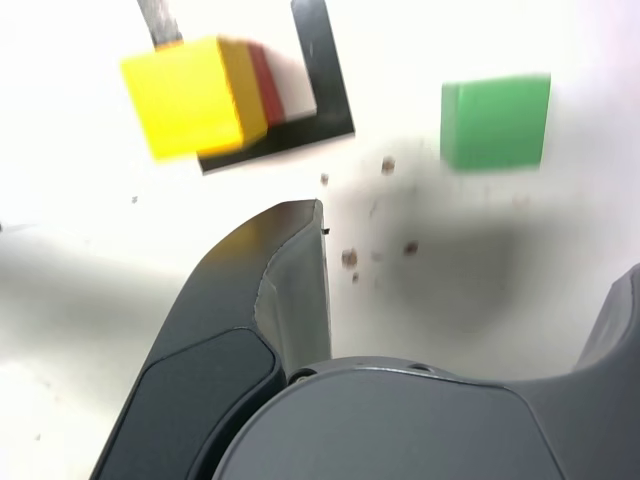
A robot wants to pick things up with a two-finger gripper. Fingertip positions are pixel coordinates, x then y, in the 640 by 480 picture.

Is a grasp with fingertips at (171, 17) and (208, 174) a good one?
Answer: Yes

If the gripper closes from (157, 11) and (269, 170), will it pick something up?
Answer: Yes

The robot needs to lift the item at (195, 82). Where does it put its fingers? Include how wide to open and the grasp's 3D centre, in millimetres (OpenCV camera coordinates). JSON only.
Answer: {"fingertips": [[185, 168], [242, 13]], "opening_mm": 74, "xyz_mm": [-47, -64, 175]}

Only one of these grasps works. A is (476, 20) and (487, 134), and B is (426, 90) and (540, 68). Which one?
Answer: B

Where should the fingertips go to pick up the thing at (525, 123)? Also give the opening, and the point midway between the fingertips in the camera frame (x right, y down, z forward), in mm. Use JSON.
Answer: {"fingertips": [[481, 183], [484, 46]], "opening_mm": 69, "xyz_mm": [86, -63, 202]}

